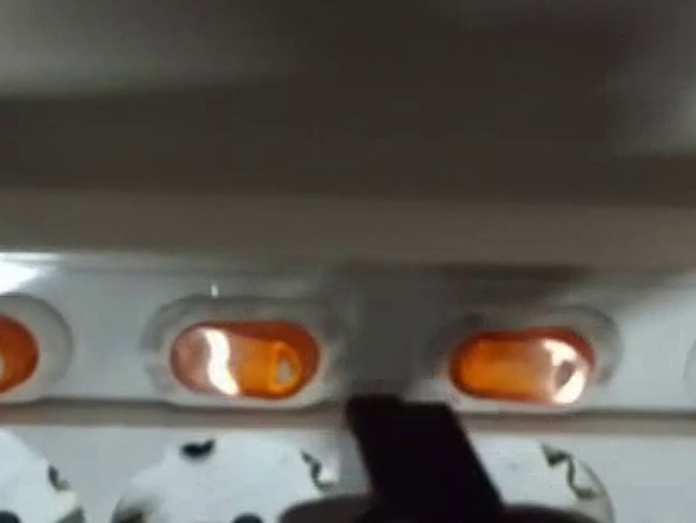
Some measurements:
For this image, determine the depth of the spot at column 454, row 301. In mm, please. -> 186 mm
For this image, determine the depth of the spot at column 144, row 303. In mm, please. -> 177 mm
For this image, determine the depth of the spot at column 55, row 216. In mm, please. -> 188 mm
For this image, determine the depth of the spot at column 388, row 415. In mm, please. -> 162 mm
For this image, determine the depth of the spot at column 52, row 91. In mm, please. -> 197 mm
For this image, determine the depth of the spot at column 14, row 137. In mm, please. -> 199 mm
